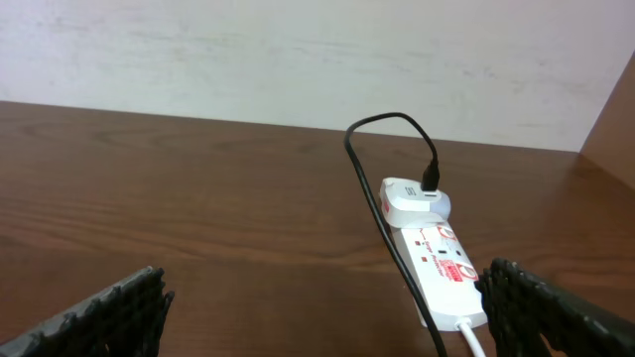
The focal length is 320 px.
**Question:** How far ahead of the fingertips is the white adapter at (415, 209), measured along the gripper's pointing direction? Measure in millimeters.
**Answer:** The white adapter at (415, 209) is 226 mm ahead.

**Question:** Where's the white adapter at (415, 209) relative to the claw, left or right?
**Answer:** Right, judging by the image.

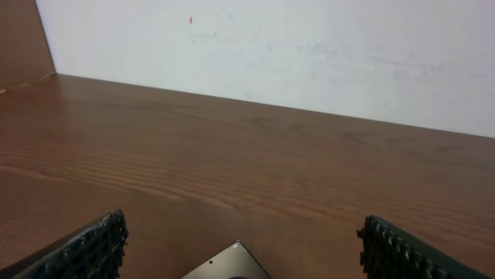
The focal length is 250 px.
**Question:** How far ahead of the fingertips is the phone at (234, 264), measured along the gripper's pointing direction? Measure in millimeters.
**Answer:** The phone at (234, 264) is 99 mm ahead.

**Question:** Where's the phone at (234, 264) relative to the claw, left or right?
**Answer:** Left, judging by the image.

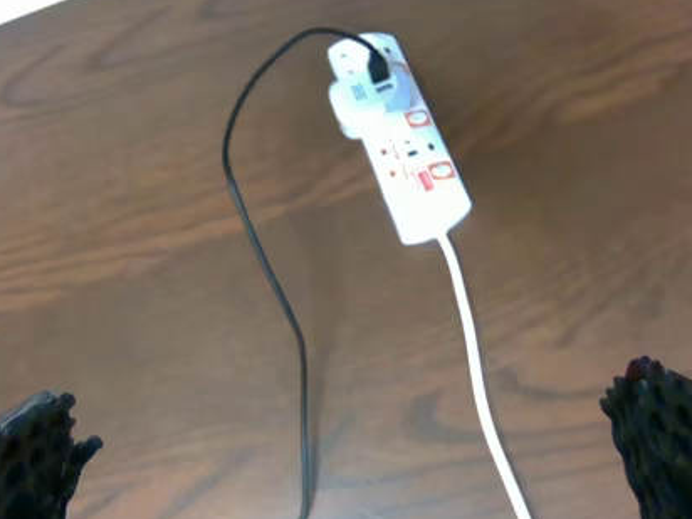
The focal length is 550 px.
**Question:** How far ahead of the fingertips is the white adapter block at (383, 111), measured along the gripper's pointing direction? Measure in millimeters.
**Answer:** The white adapter block at (383, 111) is 391 mm ahead.

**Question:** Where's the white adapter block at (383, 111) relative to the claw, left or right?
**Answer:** Right, judging by the image.

